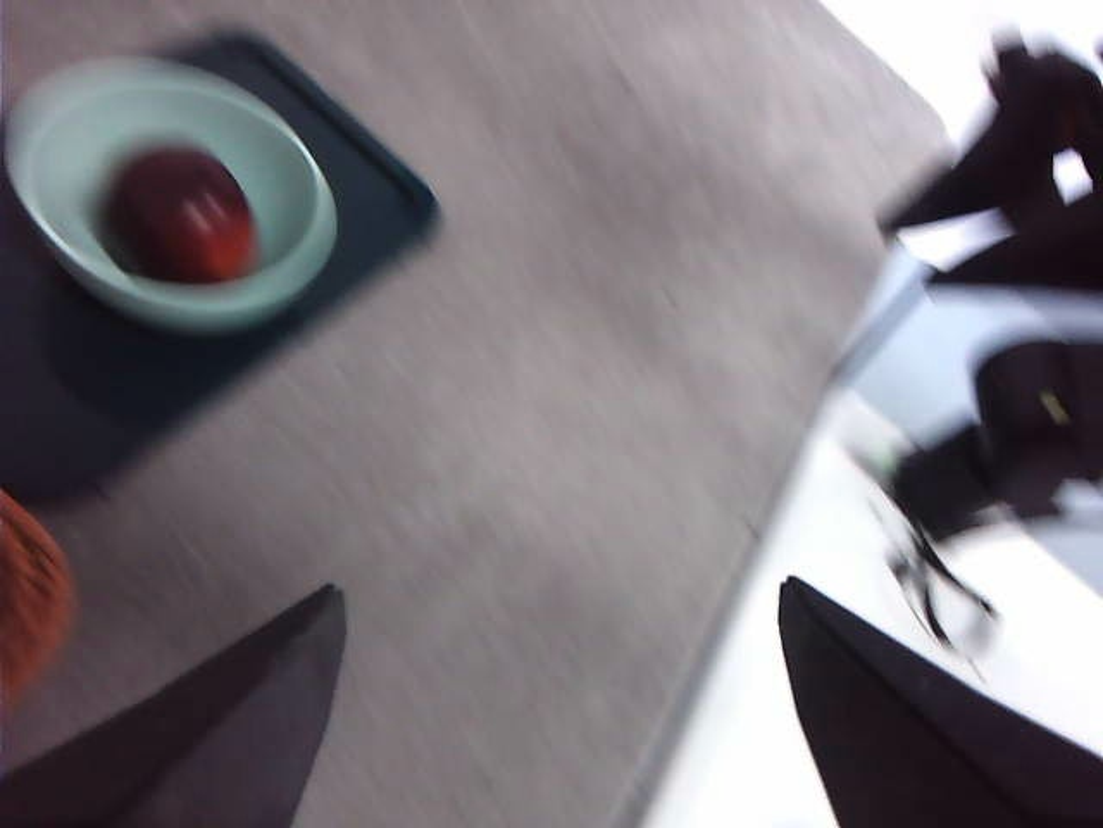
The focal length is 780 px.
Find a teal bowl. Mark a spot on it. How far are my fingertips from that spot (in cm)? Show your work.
Where the fingertips would meet: at (570, 602), depth ≈ 12.3 cm
Teal bowl: at (93, 112), depth ≈ 34.9 cm
Forward = object depth - fingertip depth = 34.9 - 12.3 = 22.6 cm
Right of the fingertips ≈ -21.0 cm
Down from the fingertips ≈ -16.4 cm
Straight-line distance = √(forward² + right² + down²) = √(22.6² + (-21.0)² + (-16.4)²) = 34.9 cm
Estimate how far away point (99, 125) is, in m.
0.353
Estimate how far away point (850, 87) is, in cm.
78.1
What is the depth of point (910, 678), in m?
0.089
